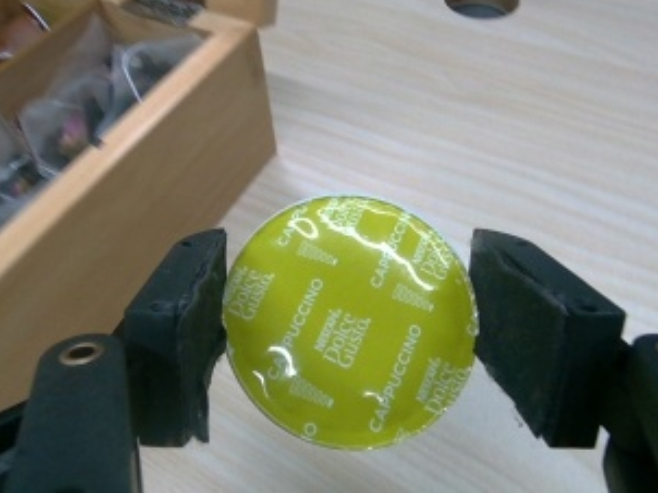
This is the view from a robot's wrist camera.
From the camera, how far is the yellow-green lid? (Unit: centimeters) Leave out the unit.
8.1
Please work out how wide the yellow-green lid is. (Unit: centimeters) Leave out the unit.
4.4
